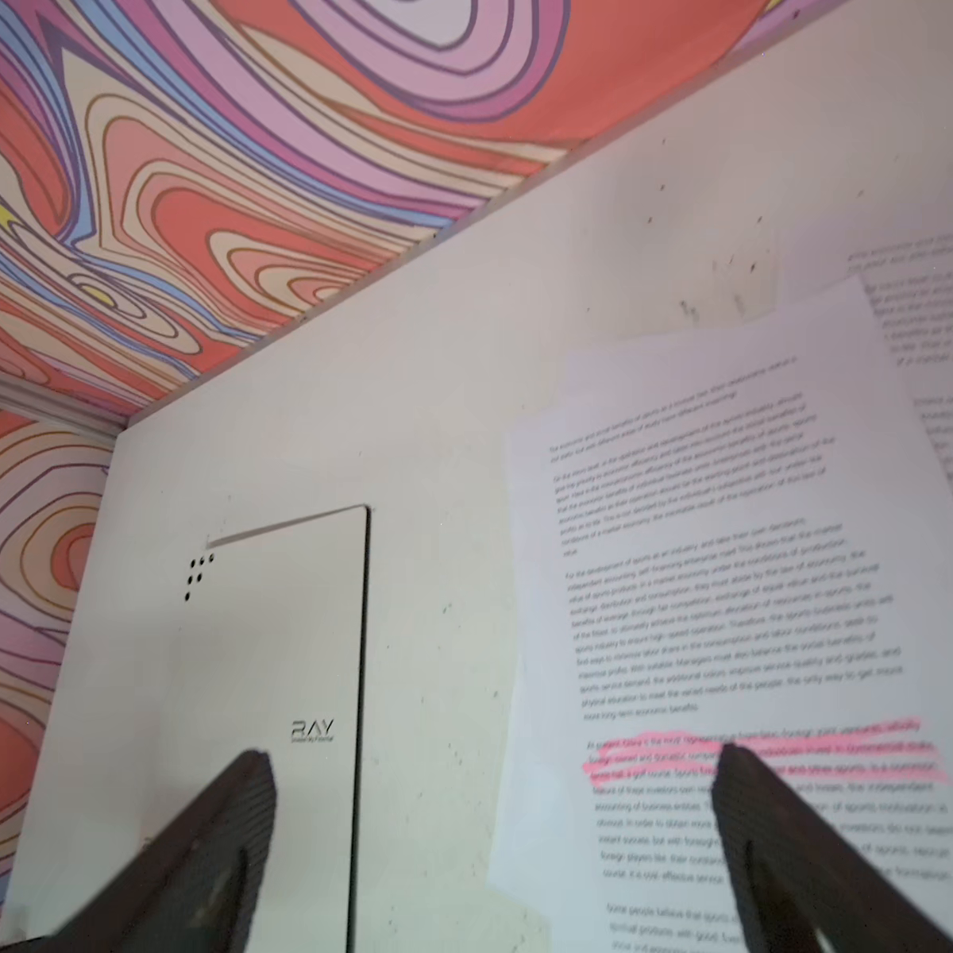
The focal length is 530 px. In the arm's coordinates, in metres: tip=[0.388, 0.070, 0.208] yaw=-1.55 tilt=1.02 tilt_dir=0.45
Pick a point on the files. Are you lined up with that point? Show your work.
Files: pixel (742, 578)
Where the gripper would land if lowered straight down: (726, 746)
Gap right in the picture ≈ 0.019 m
Gap up in the picture ≈ 0.069 m
Picture right, in the arm's axes = (cos(yaw), sin(yaw)) = (cos(-1.55), sin(-1.55)) = (0.021, -1.000)
Picture up, in the arm's axes = (-sin(yaw), cos(yaw)) = (1.000, 0.021)
Move = gap right × picture right + gap up × picture up = 0.019 × (0.021, -1.000) + 0.069 × (1.000, 0.021) = (0.069, -0.018) m
Goal = tip + move = (0.388, 0.070) + (0.069, -0.018) = (0.457, 0.052) m
Length of the move = √(0.069² + (-0.018)²) = 0.071 m
Lined up (within 0.02 m)? 0.071 ≥ 0.02, so no
